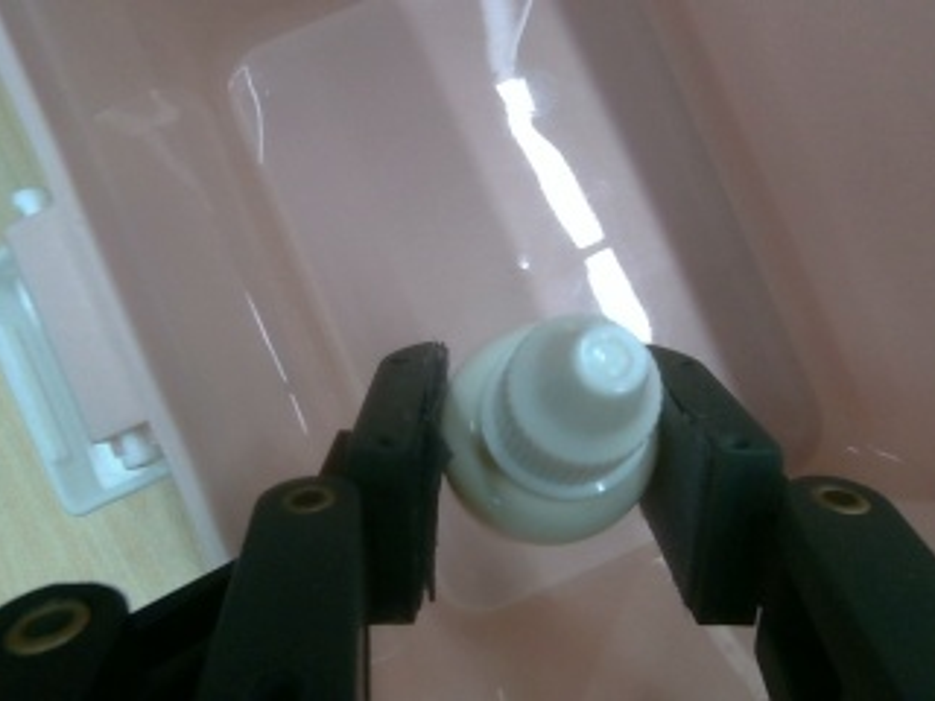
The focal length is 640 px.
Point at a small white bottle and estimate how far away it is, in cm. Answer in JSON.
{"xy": [559, 430], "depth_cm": 7.5}
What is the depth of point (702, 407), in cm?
8.2
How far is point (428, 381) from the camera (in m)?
0.09
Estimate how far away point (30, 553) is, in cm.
21.0
